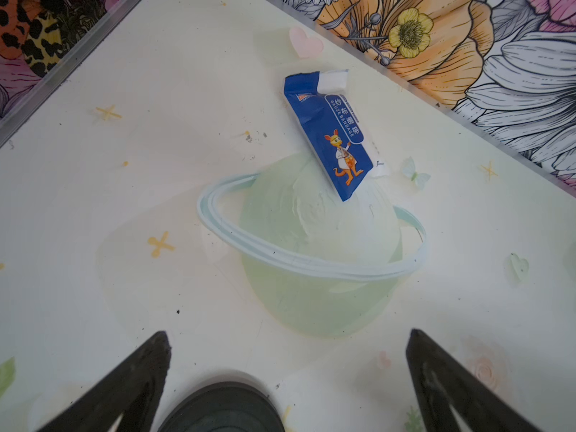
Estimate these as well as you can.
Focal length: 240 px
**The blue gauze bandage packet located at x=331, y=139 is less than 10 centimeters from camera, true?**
no

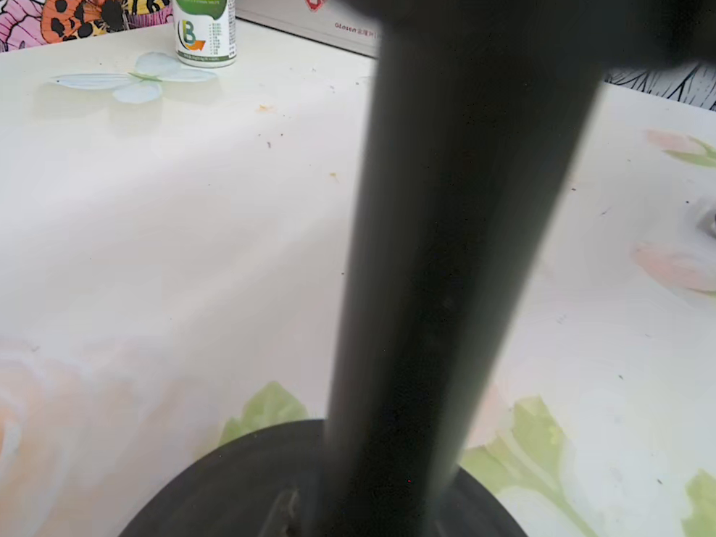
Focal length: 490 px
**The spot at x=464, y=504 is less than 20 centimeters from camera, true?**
yes

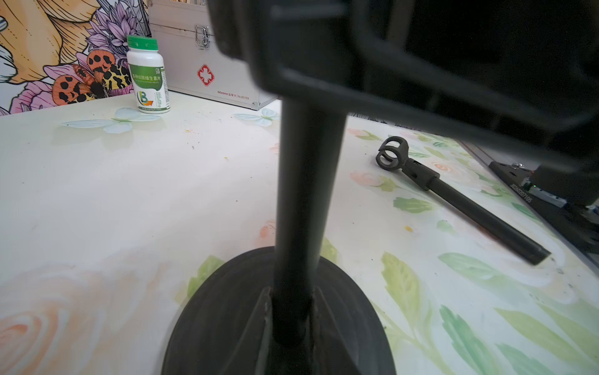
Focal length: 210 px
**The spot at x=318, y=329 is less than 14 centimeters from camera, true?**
yes

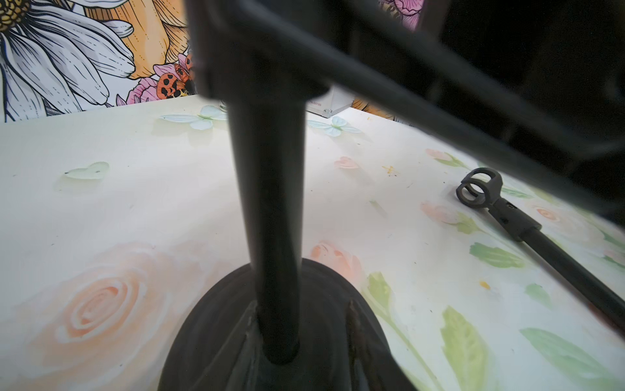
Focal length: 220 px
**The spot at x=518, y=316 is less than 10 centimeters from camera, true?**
no

